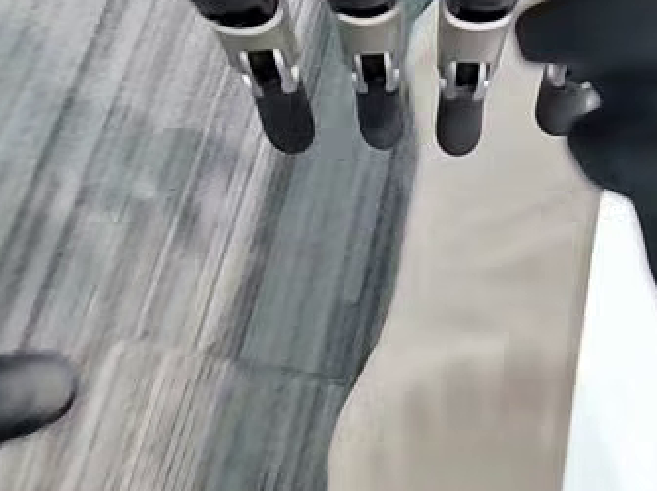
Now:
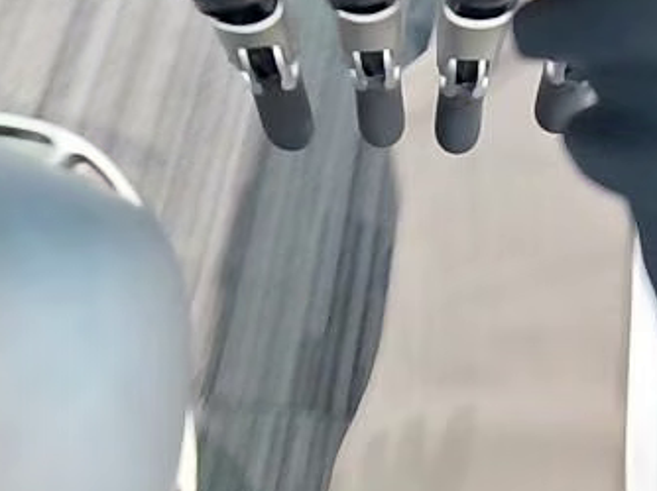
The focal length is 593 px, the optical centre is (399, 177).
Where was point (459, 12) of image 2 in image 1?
on the gripper
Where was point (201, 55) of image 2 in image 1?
hidden
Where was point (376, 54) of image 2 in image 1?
on the gripper
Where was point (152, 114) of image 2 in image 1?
[190, 73]
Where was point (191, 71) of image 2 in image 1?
hidden
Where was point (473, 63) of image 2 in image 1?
on the gripper
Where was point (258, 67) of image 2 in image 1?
on the gripper
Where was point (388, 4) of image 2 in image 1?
on the gripper
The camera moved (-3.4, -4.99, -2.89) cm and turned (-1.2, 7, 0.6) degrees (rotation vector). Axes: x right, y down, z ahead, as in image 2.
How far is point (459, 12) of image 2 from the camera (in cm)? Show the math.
In image 1: it moves with the camera, so can't triangulate
Depth ≈ 13.9 cm
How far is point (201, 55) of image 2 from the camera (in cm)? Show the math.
In image 1: hidden, so can't triangulate
Depth ≈ 61.3 cm
